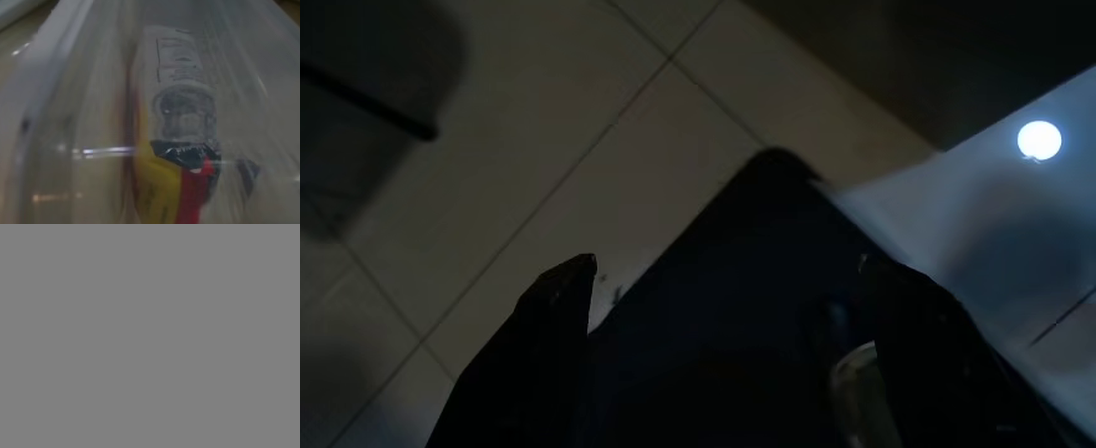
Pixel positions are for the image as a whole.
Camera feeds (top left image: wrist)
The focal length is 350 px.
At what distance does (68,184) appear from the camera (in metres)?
0.089

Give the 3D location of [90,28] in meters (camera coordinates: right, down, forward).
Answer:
(-0.020, -0.029, 0.117)

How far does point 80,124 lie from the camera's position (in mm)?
99

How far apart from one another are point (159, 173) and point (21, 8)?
55.7 cm

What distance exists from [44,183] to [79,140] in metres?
0.021

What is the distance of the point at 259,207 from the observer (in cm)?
12.0

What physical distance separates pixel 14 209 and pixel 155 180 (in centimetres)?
4.3

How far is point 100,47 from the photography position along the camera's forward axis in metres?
0.123

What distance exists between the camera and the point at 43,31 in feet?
0.365

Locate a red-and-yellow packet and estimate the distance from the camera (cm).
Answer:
(174, 198), 10.2 cm

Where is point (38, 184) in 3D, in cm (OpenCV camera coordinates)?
(-2.5, 1.6, 7.6)

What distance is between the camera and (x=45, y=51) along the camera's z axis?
0.329ft

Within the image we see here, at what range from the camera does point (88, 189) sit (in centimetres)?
9.5

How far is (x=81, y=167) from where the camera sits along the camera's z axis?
9.5 centimetres
